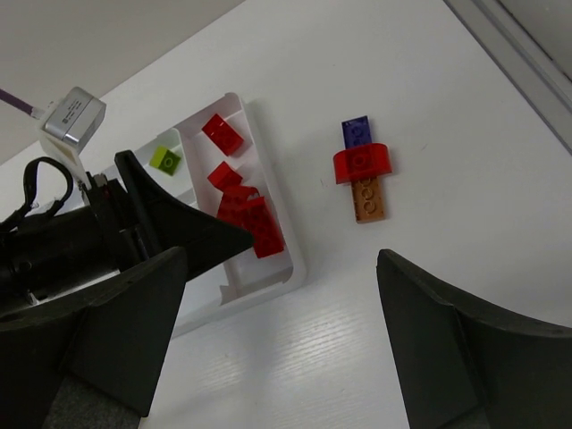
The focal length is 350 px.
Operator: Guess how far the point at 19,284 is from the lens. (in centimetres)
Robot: 22.9 cm.
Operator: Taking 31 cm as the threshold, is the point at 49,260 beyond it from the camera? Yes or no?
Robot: No.
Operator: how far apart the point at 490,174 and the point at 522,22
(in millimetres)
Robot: Best guess: 211 mm.
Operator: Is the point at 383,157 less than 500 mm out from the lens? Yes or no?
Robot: Yes.
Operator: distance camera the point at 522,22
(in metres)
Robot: Close to 0.419 m.
